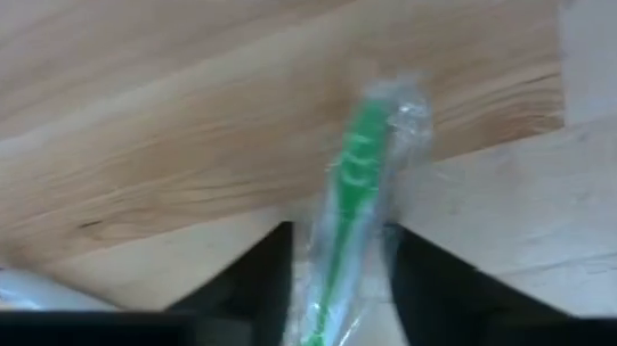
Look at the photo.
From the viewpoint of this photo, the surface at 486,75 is 8.0 cm away.
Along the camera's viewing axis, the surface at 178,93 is 8.9 cm out.
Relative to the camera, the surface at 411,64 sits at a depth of 8.0 cm.
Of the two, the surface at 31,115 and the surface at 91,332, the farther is the surface at 31,115.
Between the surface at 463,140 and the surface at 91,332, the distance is 8.2 cm.
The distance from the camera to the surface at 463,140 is 8.8 cm.
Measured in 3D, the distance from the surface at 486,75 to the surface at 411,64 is 1.7 cm.
